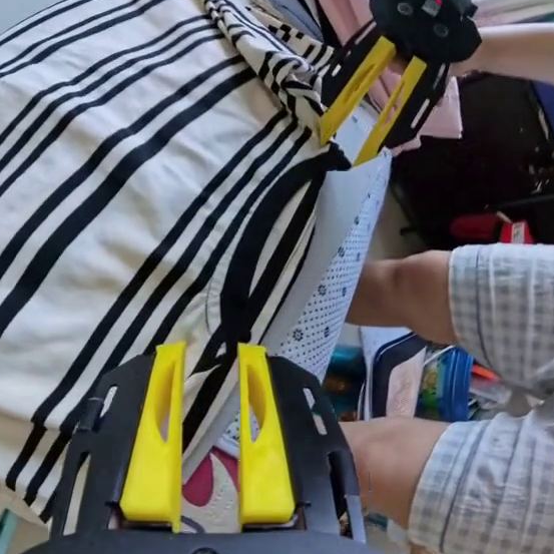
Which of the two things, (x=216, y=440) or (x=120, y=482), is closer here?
(x=120, y=482)

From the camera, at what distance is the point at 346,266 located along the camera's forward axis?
0.292 m

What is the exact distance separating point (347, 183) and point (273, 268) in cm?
13.9

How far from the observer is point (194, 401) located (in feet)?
0.566

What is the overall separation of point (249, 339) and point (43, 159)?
204 millimetres

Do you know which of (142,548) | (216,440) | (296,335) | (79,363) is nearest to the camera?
(142,548)

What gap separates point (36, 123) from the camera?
0.147m

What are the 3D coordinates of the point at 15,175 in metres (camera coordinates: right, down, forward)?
(-0.171, -0.084, 0.135)

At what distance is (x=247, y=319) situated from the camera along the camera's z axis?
0.687ft

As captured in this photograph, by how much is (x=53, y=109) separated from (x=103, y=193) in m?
0.092

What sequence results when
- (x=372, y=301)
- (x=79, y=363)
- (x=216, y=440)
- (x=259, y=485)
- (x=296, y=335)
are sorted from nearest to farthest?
(x=259, y=485) < (x=79, y=363) < (x=216, y=440) < (x=296, y=335) < (x=372, y=301)

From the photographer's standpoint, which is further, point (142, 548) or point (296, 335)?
point (296, 335)

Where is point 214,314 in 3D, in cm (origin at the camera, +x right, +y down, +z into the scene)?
(-4.4, 2.6, 19.5)

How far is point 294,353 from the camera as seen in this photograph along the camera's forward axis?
23.2cm

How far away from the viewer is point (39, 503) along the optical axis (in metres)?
0.104

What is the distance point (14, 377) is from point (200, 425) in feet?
0.436

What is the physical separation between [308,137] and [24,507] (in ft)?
1.387

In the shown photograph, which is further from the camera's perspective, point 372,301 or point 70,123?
point 372,301

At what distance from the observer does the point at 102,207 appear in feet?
0.537

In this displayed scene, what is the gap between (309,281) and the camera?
24.9 centimetres

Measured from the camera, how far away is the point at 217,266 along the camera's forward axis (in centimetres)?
20.2

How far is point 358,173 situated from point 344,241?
0.088 m

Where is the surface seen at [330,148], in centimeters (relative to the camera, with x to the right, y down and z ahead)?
(6.1, -13.8, 29.5)
